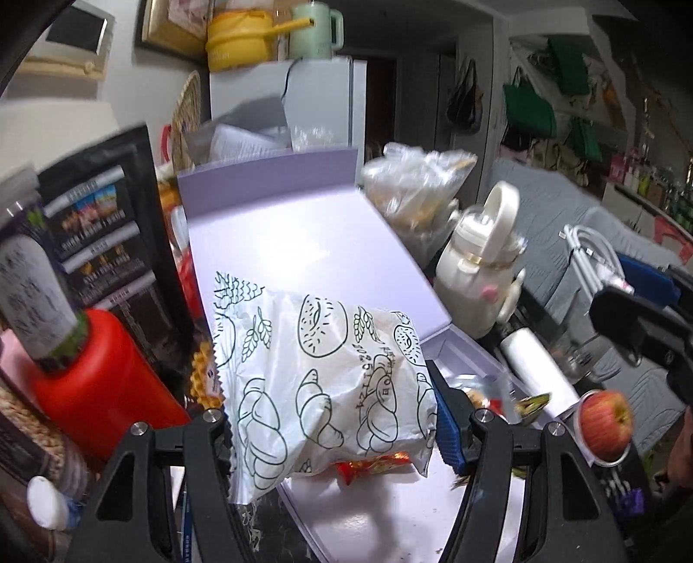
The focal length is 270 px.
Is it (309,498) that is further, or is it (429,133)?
(429,133)

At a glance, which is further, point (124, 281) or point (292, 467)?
point (124, 281)

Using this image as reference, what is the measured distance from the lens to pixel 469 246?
9.99 inches

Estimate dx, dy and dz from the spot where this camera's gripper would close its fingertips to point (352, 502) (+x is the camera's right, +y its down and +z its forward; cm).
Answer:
(0.7, 13.9, 4.1)

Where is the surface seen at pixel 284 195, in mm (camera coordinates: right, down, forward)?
(-73, -116, 297)

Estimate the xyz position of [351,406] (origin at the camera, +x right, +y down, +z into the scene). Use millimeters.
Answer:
(2, 34, 74)

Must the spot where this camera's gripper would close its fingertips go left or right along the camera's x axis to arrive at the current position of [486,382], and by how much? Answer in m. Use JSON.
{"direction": "right", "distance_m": 0.122}

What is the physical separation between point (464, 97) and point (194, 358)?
2285 mm

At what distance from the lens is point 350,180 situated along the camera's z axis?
332 mm

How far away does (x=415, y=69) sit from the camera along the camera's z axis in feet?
7.619

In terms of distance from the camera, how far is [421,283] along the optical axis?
0.281m

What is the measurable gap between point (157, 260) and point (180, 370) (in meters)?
0.125

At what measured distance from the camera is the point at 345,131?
755mm

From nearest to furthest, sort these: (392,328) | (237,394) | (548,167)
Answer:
(237,394) < (392,328) < (548,167)

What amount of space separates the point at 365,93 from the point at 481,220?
28.13 inches

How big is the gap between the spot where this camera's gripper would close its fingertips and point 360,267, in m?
0.154

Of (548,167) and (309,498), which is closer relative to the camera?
(309,498)

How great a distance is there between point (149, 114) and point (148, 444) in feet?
2.332

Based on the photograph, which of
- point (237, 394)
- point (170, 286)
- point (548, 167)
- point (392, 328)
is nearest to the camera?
point (237, 394)

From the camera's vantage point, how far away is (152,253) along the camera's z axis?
0.194 metres

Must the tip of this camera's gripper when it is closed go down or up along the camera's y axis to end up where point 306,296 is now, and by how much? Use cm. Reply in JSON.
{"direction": "up", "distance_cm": 3.3}

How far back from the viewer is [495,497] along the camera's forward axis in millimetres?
41

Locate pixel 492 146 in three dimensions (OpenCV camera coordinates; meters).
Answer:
(1.004, -0.999, 1.409)

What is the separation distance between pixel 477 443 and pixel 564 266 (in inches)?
26.84

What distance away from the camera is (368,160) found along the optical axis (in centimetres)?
85.6

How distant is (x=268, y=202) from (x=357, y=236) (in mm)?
111

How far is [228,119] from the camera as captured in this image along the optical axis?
34.2 centimetres
